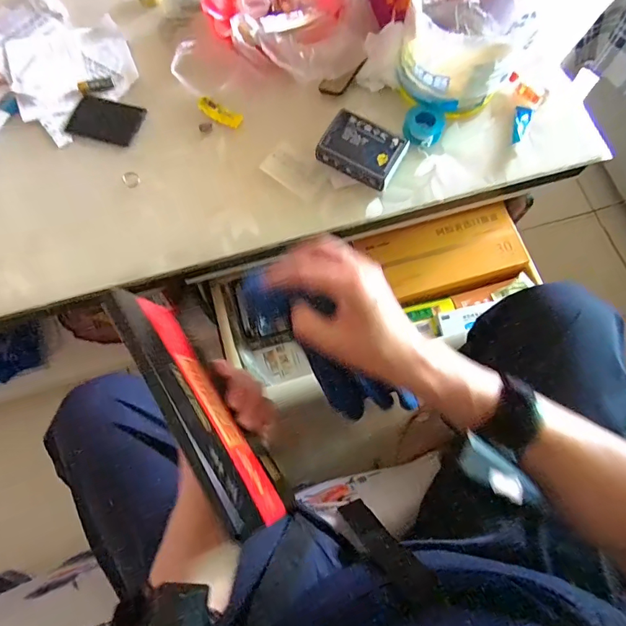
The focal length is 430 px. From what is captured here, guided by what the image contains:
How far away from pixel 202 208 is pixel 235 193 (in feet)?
0.15

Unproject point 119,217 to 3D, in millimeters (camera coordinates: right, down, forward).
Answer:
(-252, -124, 553)

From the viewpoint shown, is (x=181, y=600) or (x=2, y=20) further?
(x=2, y=20)

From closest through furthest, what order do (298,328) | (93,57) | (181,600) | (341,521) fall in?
(181,600) < (298,328) < (341,521) < (93,57)

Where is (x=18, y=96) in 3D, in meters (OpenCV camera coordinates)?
(-0.412, -0.303, 0.596)

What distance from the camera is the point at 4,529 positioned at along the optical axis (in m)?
0.95

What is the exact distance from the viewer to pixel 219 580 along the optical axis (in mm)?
305

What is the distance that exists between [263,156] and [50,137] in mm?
297

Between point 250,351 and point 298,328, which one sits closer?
point 298,328

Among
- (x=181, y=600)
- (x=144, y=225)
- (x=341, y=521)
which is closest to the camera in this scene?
(x=181, y=600)

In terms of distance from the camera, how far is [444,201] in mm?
553

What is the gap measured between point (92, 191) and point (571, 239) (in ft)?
3.89

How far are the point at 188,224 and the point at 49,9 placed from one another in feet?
1.35

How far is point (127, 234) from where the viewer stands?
0.55m

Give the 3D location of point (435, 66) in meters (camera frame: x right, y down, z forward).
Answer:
(0.152, -0.307, 0.528)

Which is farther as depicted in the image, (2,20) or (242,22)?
(2,20)

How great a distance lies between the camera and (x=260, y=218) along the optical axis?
54.8 centimetres

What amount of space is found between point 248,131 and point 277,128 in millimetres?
40

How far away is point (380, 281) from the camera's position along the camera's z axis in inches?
13.28

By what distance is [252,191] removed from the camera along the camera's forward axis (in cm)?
56.0

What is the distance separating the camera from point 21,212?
54.8cm

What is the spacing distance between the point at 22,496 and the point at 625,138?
159.3cm

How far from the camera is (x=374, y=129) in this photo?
549mm
